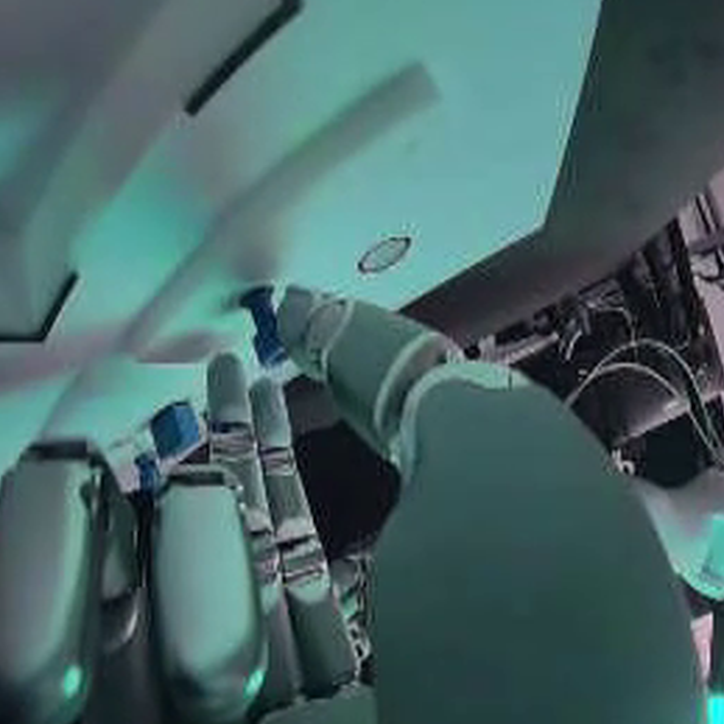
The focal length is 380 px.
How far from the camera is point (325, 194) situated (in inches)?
3.94

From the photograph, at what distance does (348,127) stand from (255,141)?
2.3 cm

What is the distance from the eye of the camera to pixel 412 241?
0.153 m

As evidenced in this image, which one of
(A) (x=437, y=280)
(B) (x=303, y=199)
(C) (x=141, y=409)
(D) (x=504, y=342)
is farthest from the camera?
(D) (x=504, y=342)

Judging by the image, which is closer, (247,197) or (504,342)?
(247,197)

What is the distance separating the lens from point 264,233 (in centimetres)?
10.0

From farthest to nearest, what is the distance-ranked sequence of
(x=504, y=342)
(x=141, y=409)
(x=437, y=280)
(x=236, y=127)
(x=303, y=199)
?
(x=504, y=342)
(x=437, y=280)
(x=141, y=409)
(x=303, y=199)
(x=236, y=127)

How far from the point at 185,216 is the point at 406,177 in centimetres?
6.6

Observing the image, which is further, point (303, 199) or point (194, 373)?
point (194, 373)

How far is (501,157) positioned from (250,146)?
0.095m

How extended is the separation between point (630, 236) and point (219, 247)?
40.8 centimetres

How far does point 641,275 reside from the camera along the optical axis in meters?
0.488

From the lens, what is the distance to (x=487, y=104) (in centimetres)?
10.0

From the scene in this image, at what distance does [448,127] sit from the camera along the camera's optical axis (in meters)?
0.103

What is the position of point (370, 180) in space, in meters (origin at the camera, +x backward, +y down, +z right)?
(-0.106, -0.043, 0.002)

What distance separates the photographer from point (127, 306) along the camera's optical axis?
96 millimetres

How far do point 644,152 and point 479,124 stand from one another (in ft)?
0.448

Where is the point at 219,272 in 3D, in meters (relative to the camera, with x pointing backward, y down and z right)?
(-0.104, -0.022, -0.040)

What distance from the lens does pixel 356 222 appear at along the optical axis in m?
0.119

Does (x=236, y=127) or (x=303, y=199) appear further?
(x=303, y=199)

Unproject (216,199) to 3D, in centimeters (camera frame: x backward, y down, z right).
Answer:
(-8.3, -3.1, -3.3)

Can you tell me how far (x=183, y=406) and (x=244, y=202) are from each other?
108 millimetres

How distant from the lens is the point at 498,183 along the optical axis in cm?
14.6
